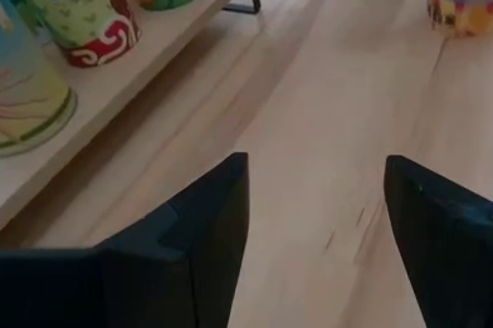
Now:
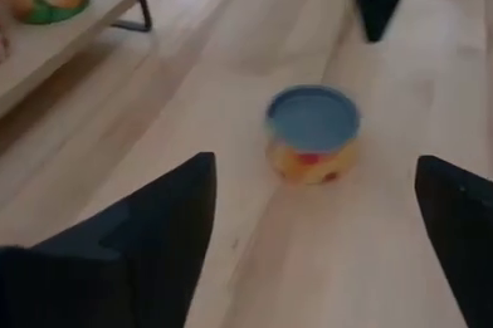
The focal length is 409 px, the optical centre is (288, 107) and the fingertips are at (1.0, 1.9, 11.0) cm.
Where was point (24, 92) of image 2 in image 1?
[154, 72]
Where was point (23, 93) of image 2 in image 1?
[153, 73]
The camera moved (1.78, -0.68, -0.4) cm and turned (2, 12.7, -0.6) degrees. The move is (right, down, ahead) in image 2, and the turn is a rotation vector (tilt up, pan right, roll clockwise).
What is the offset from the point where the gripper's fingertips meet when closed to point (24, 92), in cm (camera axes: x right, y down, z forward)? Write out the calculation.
Same point in image 1: (154, 72)
Lens distortion: small, but the parallax is too slight for a reliable depth
Estimated depth ≈ 28.3 cm
Right of the camera ≈ -18.5 cm
Down from the camera ≈ -1.1 cm
Offset = (right, down, depth) − fingertips = (-18.5, -1.1, 28.3) − (1.0, 1.9, 11.0) = (-19.5, -3.0, 17.3) cm
Would closing now pinch that exact spot? no
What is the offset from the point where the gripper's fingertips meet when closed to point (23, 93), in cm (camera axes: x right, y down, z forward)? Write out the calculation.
Same point in image 1: (153, 73)
Lens distortion: small, but the parallax is too slight for a reliable depth
Estimated depth ≈ 28.2 cm
Right of the camera ≈ -18.5 cm
Down from the camera ≈ -1.0 cm
Offset = (right, down, depth) − fingertips = (-18.5, -1.0, 28.2) − (1.0, 1.9, 11.0) = (-19.5, -2.9, 17.2) cm
Would closing now pinch that exact spot? no
